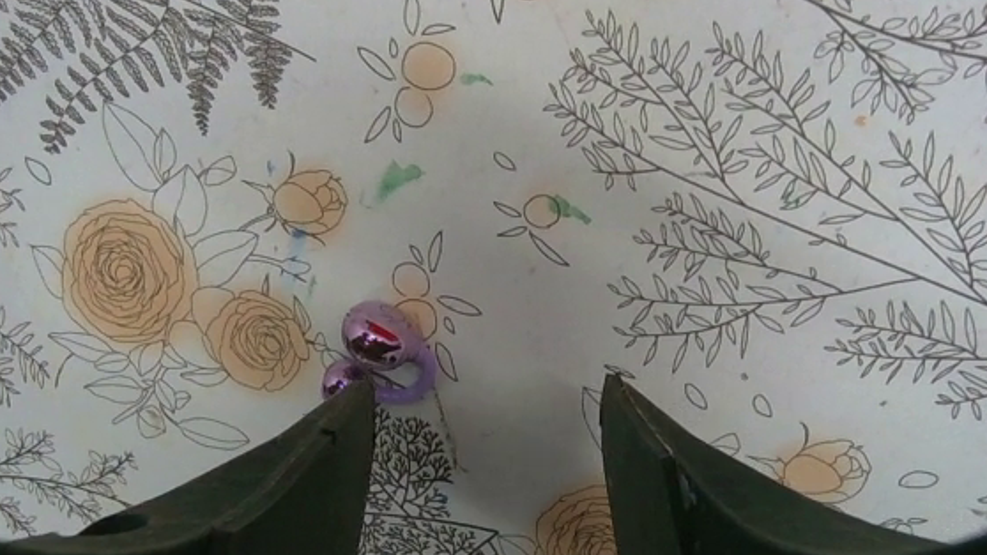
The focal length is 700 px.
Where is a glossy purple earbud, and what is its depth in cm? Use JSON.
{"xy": [384, 342], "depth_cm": 16.4}
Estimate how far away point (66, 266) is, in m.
0.188
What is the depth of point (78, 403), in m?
0.195
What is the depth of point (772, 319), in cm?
16.0
